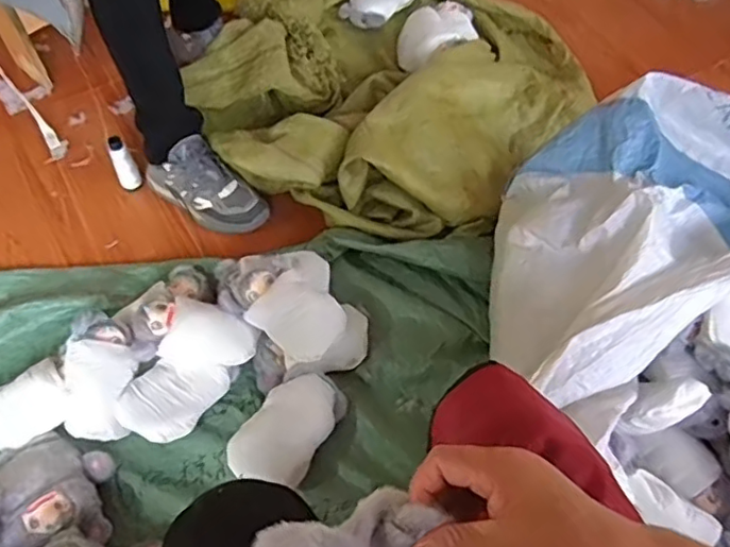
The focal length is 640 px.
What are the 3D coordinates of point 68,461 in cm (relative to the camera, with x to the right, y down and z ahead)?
(-41.1, 26.1, 87.4)

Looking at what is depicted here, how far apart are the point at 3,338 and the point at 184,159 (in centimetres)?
40.6

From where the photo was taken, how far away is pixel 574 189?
932mm

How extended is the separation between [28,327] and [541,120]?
3.109 ft

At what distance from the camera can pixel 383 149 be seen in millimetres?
1035

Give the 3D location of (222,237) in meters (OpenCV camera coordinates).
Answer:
(-0.255, -0.064, 1.151)

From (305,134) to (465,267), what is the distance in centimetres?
34.3

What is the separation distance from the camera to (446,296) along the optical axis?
3.406ft

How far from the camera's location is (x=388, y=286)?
1048 millimetres

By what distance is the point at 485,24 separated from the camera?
1411 mm

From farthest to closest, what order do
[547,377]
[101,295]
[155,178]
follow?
1. [155,178]
2. [101,295]
3. [547,377]

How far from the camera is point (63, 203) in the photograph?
1177mm

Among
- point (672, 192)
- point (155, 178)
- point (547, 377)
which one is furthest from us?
point (155, 178)

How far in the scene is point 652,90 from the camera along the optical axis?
3.032 ft

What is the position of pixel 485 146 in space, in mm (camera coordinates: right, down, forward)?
(205, -216, 1103)

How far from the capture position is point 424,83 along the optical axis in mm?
1110

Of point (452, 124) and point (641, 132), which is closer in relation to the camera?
point (641, 132)

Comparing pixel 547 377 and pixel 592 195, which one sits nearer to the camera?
pixel 547 377

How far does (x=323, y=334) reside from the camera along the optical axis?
94.8cm

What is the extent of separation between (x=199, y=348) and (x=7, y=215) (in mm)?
510

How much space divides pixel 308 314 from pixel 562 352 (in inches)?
14.37

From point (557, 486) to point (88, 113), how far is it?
123.9cm

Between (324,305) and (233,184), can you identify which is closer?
(324,305)
